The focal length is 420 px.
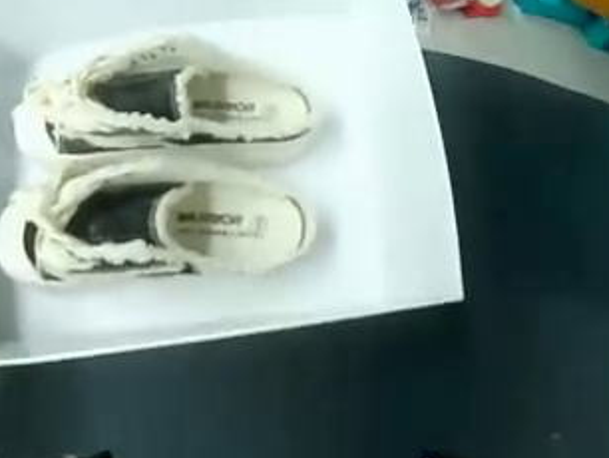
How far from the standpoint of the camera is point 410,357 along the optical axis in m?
0.343

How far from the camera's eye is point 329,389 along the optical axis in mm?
331

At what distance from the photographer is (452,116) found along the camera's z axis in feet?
1.290

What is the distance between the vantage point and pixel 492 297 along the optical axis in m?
0.362

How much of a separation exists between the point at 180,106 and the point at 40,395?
277mm

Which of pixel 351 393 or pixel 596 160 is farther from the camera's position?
pixel 596 160

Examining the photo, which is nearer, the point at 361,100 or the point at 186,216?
the point at 186,216

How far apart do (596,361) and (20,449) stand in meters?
0.600

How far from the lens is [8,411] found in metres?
0.294

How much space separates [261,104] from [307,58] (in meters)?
0.078

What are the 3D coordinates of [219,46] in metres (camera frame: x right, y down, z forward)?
(-0.072, -0.171, 0.359)

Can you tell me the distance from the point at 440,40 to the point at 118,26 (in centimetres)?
34.7

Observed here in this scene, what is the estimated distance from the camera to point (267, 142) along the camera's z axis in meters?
0.334

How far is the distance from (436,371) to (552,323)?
14.0cm

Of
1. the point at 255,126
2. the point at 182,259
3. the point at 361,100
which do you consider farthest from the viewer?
the point at 361,100

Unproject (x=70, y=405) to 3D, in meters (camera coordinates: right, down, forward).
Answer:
(-0.204, 0.147, 0.303)

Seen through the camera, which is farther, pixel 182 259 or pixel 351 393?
pixel 351 393

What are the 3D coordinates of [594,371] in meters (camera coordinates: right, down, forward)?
(0.322, 0.134, 0.363)

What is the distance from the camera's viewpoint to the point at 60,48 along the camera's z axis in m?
0.336

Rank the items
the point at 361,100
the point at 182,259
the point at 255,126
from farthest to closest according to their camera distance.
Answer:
the point at 361,100
the point at 255,126
the point at 182,259

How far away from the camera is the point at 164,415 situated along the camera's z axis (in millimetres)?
311

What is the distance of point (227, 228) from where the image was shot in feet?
1.032

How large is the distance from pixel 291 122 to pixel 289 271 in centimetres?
12.1
